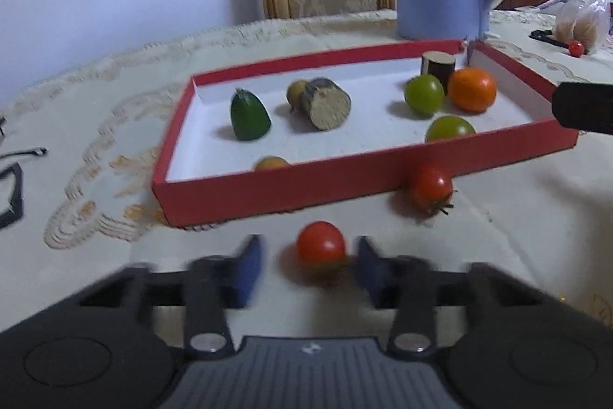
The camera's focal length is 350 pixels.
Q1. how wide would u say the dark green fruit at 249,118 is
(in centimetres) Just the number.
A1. 2.8

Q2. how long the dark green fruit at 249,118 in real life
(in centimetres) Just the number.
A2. 4.2

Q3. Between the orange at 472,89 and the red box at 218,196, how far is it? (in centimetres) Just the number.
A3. 22.1

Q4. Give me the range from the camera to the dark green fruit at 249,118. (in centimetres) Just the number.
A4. 26.5

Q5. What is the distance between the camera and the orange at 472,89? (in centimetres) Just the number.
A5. 27.0

